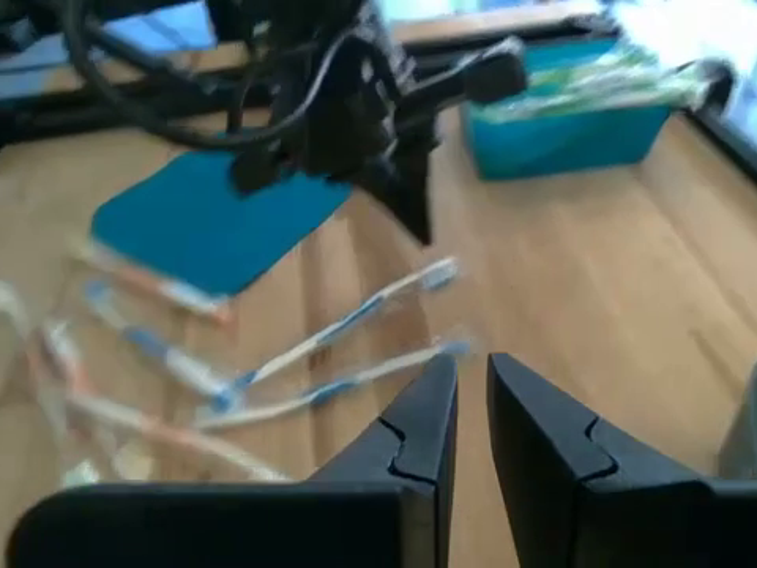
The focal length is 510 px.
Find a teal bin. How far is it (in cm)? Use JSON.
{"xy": [600, 139], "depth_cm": 45.5}
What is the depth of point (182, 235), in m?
0.443
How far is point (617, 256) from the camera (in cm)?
41.1
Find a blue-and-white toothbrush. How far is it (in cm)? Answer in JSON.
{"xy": [439, 275], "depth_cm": 40.4}
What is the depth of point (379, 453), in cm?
6.4
